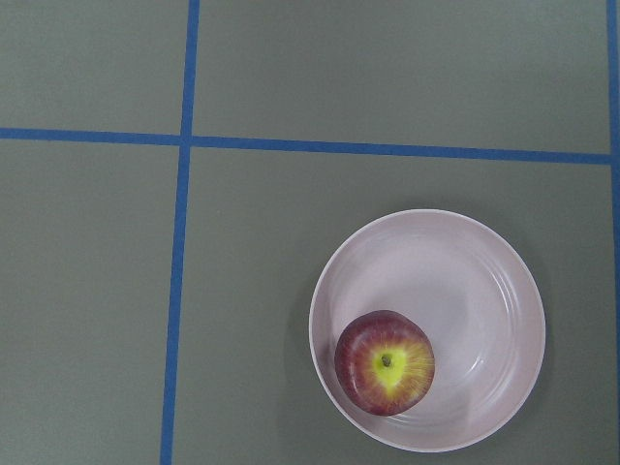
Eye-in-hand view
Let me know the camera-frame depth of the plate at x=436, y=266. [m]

0.403

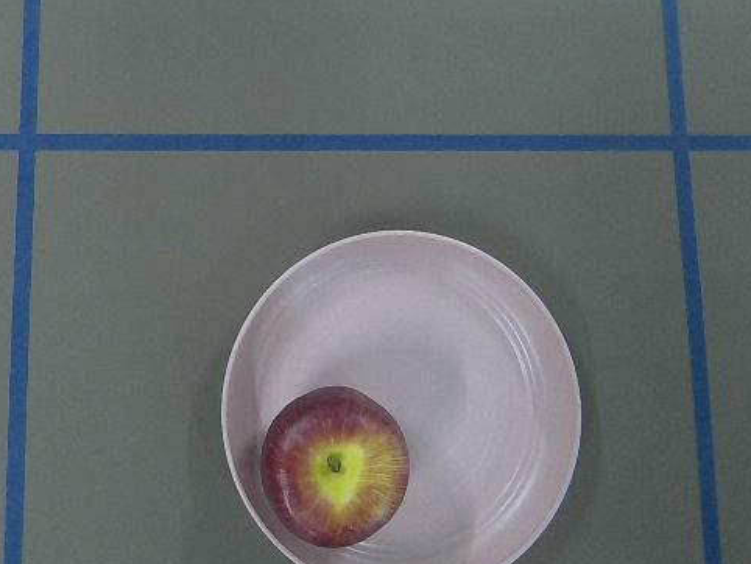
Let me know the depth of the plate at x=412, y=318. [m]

0.428

